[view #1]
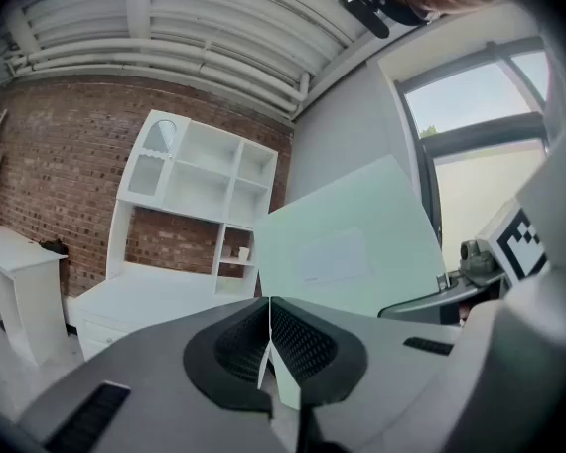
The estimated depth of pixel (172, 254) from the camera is 1001 mm.
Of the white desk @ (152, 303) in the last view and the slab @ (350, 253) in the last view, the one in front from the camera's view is the slab.
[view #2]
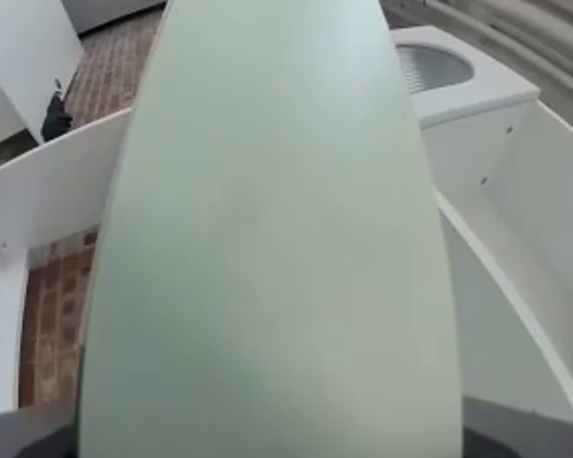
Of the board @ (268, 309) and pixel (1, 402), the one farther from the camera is pixel (1, 402).
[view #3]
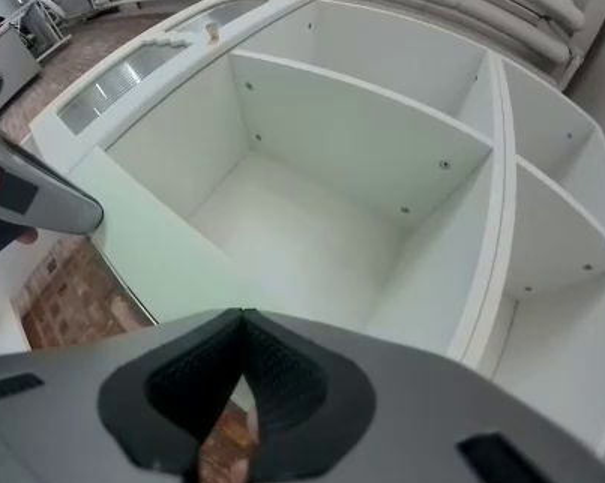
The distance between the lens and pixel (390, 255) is 428 mm.
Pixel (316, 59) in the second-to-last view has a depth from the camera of 71 mm.
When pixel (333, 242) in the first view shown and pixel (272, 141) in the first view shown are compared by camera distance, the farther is pixel (272, 141) in the first view shown.
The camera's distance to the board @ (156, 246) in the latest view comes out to 124 mm.
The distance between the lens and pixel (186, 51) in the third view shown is 242 mm.
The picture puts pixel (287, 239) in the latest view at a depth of 429 mm.
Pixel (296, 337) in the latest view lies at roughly 87 mm from the camera.
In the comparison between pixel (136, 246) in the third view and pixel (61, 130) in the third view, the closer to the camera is pixel (136, 246) in the third view.
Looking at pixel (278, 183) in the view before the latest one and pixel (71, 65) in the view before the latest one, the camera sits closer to pixel (278, 183) in the view before the latest one.
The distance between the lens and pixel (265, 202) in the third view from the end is 1108 mm.
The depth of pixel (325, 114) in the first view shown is 1223 mm.
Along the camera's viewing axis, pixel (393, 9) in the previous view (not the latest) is 1548 mm out.
